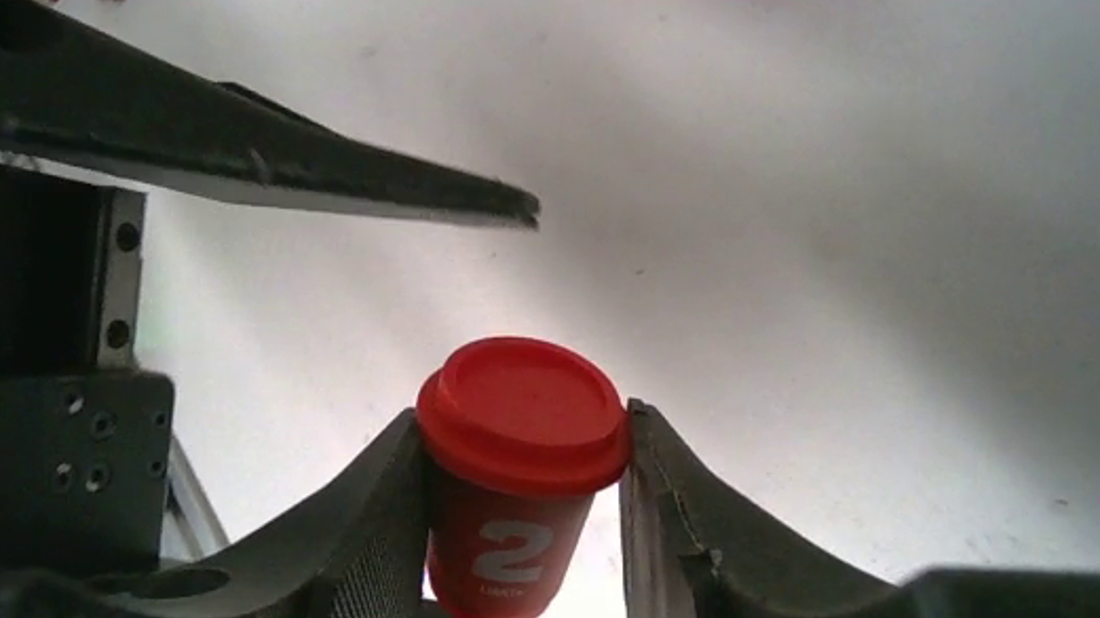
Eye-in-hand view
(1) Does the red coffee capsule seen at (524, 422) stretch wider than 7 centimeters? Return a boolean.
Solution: false
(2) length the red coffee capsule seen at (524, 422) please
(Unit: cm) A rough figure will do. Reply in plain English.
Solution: The true length of the red coffee capsule seen at (524, 422), not its pixel size, is 5 centimeters.
